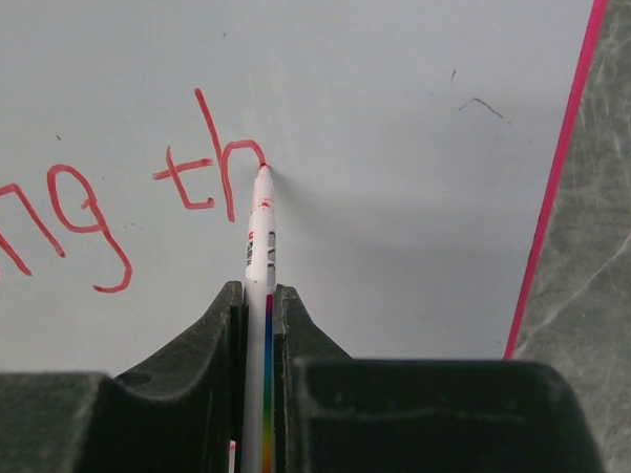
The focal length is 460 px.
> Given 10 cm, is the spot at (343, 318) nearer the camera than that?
nope
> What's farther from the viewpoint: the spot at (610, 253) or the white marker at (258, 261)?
the spot at (610, 253)
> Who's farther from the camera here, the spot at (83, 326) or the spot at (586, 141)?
the spot at (586, 141)
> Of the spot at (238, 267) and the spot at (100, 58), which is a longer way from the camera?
the spot at (238, 267)
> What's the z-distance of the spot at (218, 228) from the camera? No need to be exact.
20 cm
